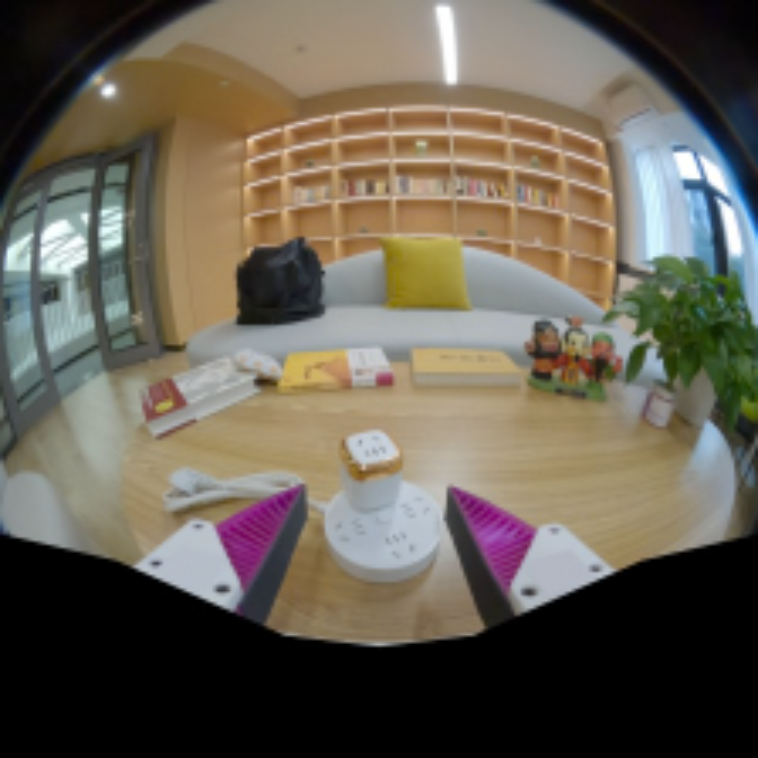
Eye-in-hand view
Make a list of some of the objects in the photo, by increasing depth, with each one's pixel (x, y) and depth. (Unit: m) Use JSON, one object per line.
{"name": "white cube socket adapter", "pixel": [194, 560], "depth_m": 0.069}
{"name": "white cube socket adapter", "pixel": [556, 563], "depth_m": 0.070}
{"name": "round white power strip", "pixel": [394, 543], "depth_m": 0.203}
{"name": "white cube socket adapter", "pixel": [373, 448], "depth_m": 0.220}
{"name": "red and white book", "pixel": [170, 404], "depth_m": 0.380}
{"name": "colorful cartoon figurine", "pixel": [607, 363], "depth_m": 0.423}
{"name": "colorful cartoon figurine", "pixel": [573, 357], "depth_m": 0.457}
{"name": "colorful cartoon figurine", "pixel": [546, 343], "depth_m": 0.468}
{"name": "tan book", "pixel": [431, 367], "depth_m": 0.527}
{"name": "black backpack", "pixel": [275, 285], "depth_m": 1.030}
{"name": "yellow pillow", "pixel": [417, 272], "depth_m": 1.299}
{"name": "light gray sofa", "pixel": [509, 296], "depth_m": 1.351}
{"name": "wooden bookshelf", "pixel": [532, 191], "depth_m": 2.166}

